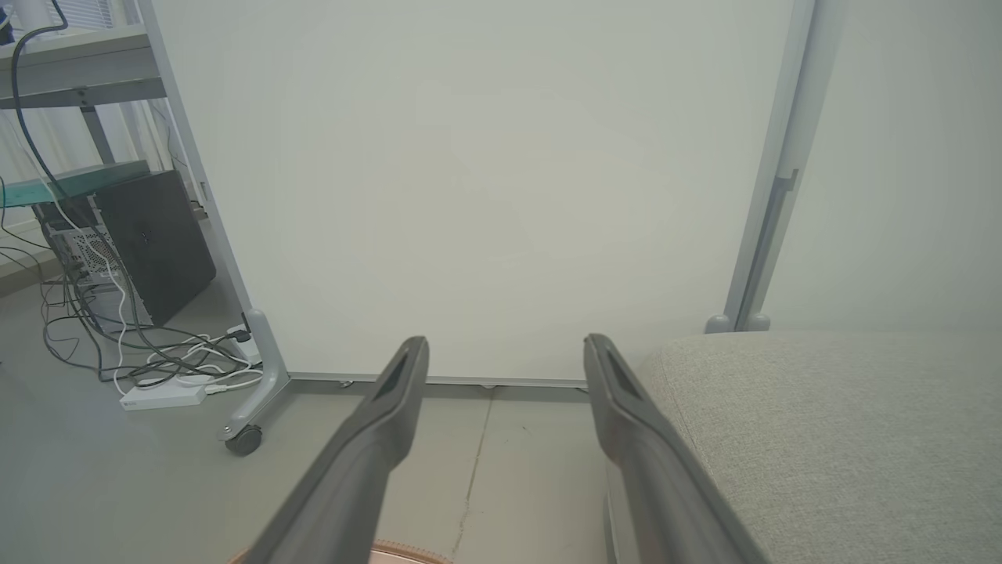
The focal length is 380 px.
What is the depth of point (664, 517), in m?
0.06
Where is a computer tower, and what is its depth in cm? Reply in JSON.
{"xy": [137, 210], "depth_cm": 122.2}
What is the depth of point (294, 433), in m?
0.82
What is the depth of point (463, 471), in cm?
72.0
